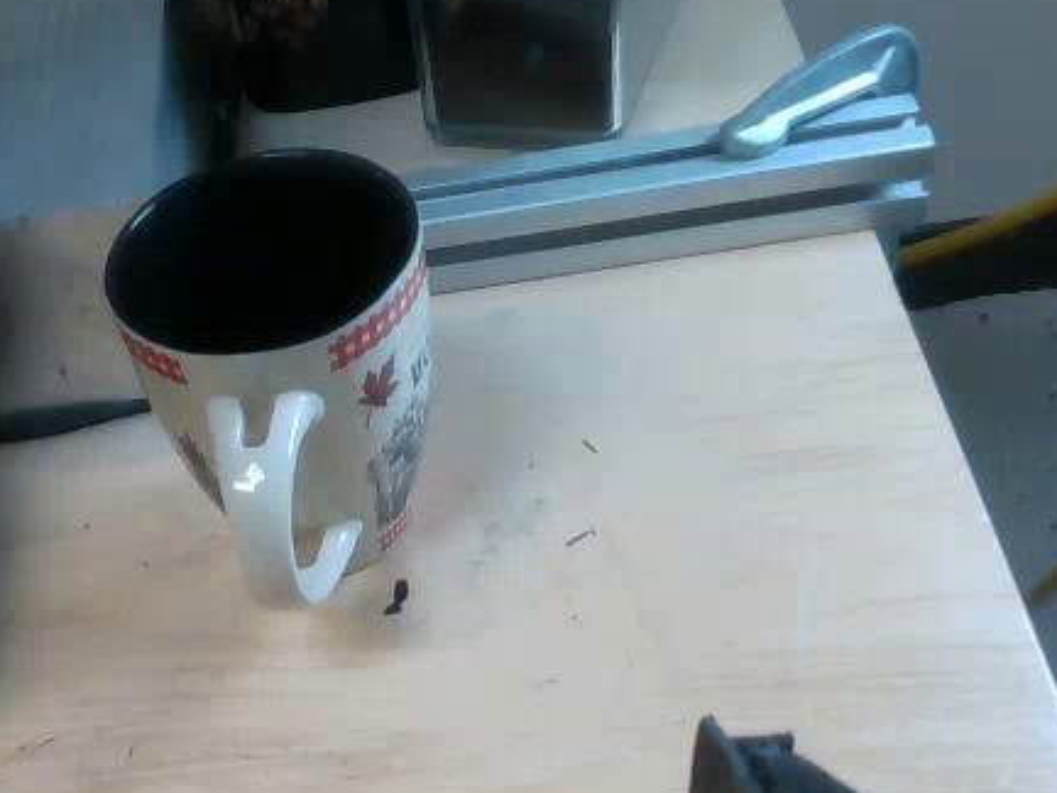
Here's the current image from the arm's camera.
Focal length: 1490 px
| approx. length of the white mug | 113 mm |
| width of the white mug in scene | 73 mm |
| the white mug z-depth | 419 mm |
